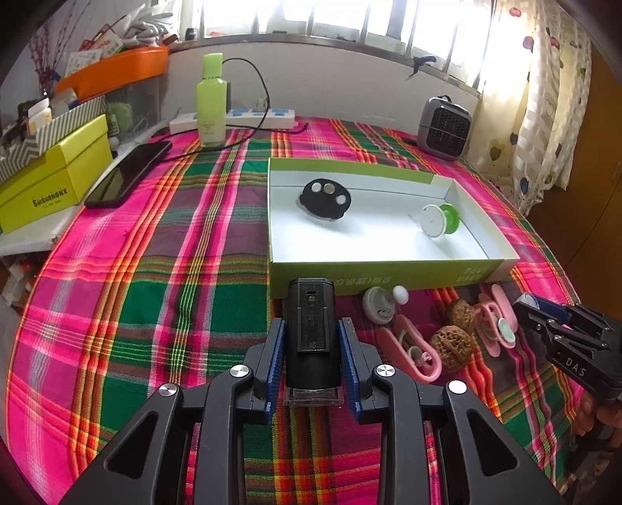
How far is the spot at pixel (x=331, y=428) from where the picture was taken? Give it in centimetres. Use a full sentence. From the lens, the spot at pixel (x=331, y=428) is about 10.7 cm away.
How far is the spot at pixel (x=160, y=324) from where the picture was taken? Give it in centimetres. Use a full sentence. From the lens, the spot at pixel (x=160, y=324) is about 13.3 cm away.
How far is the spot at pixel (x=381, y=124) from where the picture was taken? Give it in centimetres. Use a full sentence. From the lens, the spot at pixel (x=381, y=124) is about 59.0 cm away.
How far is the spot at pixel (x=261, y=411) from where the picture was taken? Give it in centimetres. Use a full sentence. From the lens, the spot at pixel (x=261, y=411) is about 6.1 cm away.
How far is the spot at pixel (x=351, y=174) from where the picture was taken? Give it in centimetres. Use a full sentence. From the lens, the spot at pixel (x=351, y=174) is about 25.1 cm away.
How far is the spot at pixel (x=358, y=431) from where the picture was taken? Give it in centimetres. Use a full sentence. From the lens, the spot at pixel (x=358, y=431) is about 10.7 cm away.
From this vantage point, how far off is the spot at pixel (x=261, y=76)? Give it in centimetres. Use a full sentence. In camera coordinates, the spot at pixel (x=261, y=76) has a depth of 46.2 cm.
